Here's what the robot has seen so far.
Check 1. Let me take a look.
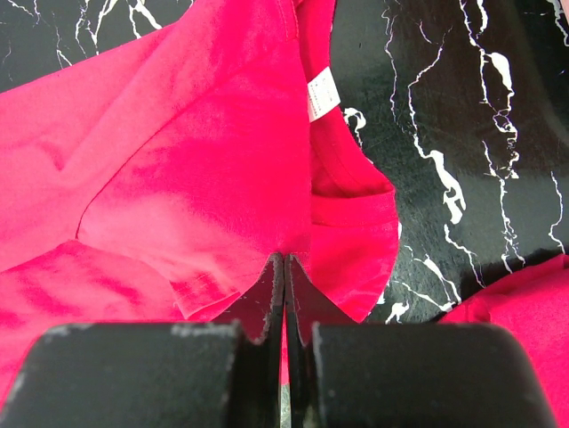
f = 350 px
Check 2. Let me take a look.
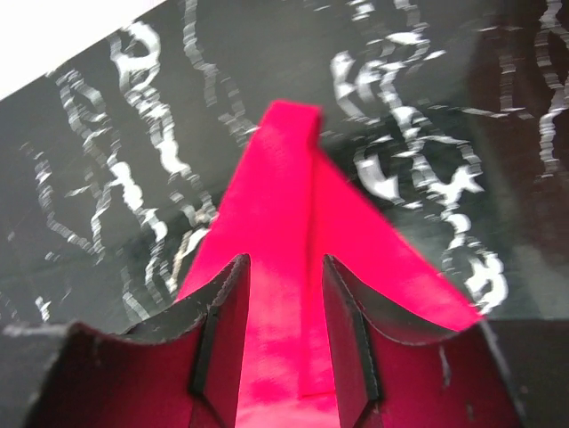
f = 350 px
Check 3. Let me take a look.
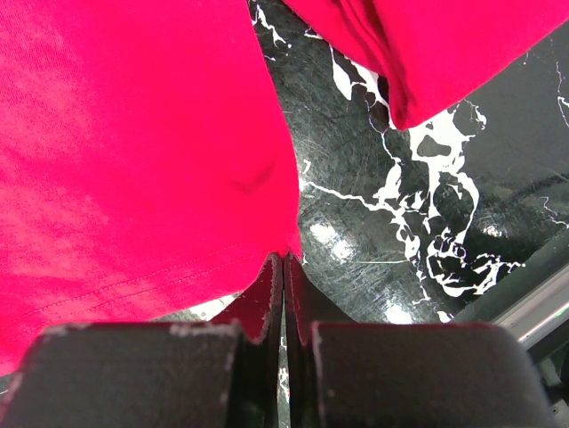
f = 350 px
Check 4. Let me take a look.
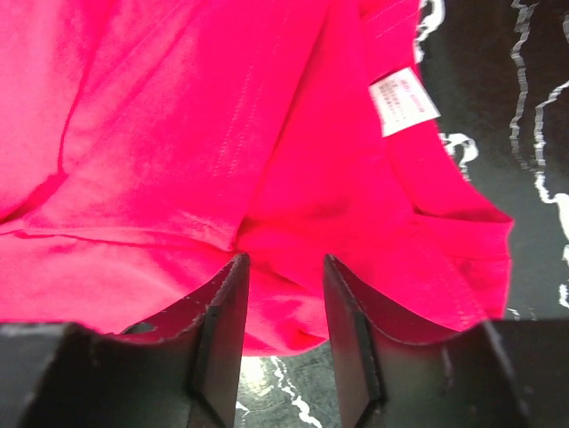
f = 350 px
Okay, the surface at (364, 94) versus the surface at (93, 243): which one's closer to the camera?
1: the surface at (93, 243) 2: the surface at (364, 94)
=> 2
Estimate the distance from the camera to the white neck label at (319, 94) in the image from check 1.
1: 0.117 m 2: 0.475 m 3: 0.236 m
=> 3
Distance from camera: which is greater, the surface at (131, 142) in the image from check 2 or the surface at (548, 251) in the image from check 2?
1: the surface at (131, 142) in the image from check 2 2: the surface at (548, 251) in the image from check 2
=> 1
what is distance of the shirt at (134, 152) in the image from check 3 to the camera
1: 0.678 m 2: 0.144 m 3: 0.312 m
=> 2
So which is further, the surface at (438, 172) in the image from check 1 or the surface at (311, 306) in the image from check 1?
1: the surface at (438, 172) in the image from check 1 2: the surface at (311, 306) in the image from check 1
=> 1
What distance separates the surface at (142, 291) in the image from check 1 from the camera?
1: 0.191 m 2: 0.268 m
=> 2
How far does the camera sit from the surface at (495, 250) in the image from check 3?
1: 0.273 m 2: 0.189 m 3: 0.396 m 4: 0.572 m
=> 2
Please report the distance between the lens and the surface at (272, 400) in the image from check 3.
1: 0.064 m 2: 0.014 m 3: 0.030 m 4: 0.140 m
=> 1
